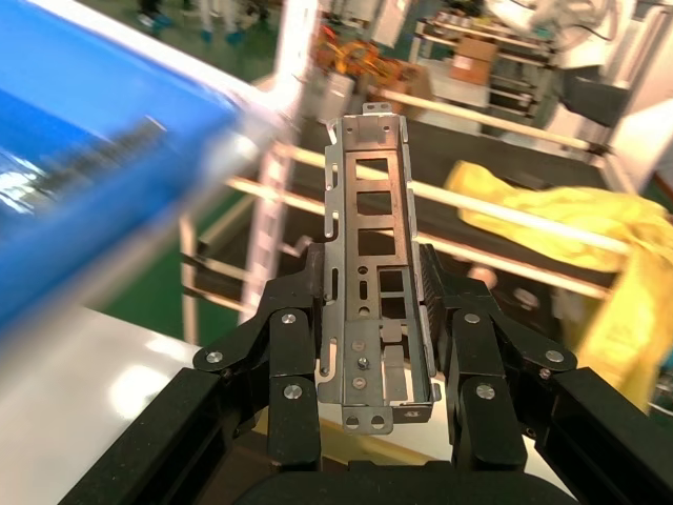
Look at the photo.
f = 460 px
nearer the camera? the spot at pixel (83,326) or the spot at pixel (624,188)
The spot at pixel (83,326).
Need depth of the spot at pixel (603,435) from the camera. Report lengths in cm.
8.6 centimeters.
checking depth order, the spot at pixel (427,77) or the spot at pixel (102,117) nearer the camera?
The spot at pixel (102,117).
